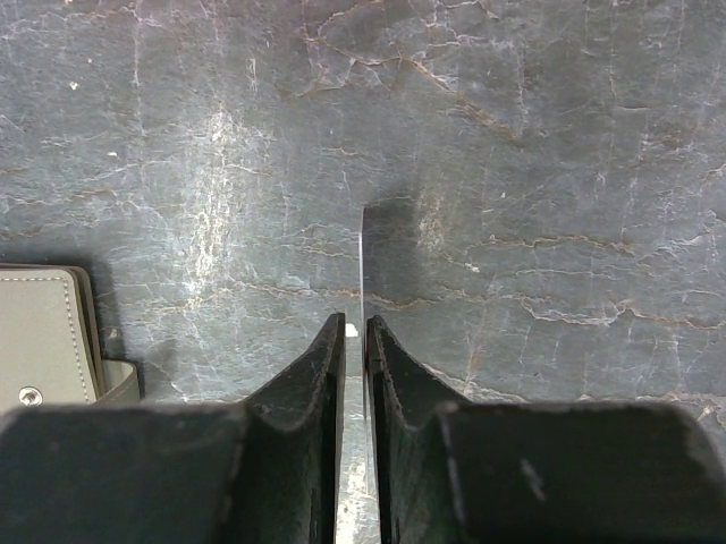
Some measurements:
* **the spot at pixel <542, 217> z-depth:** 16.9 centimeters
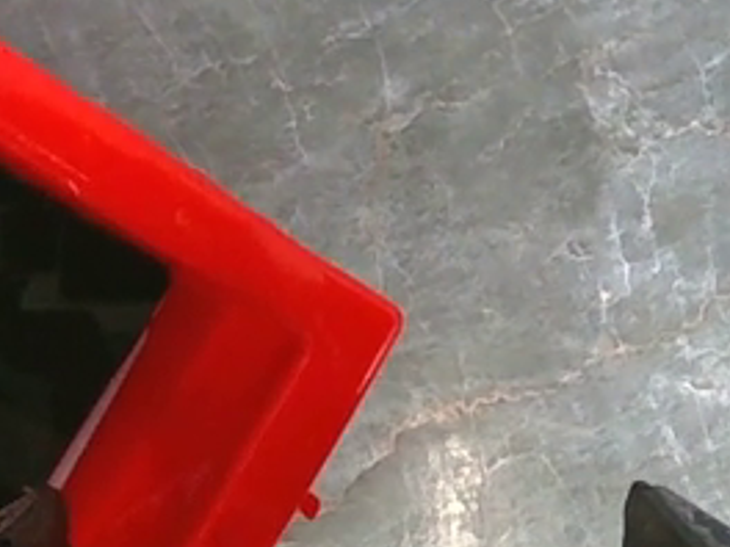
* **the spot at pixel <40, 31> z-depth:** 19.9 centimeters
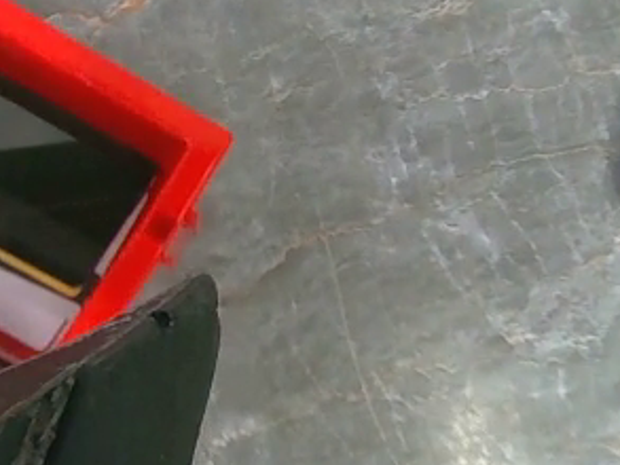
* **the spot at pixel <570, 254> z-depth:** 34.9 centimeters
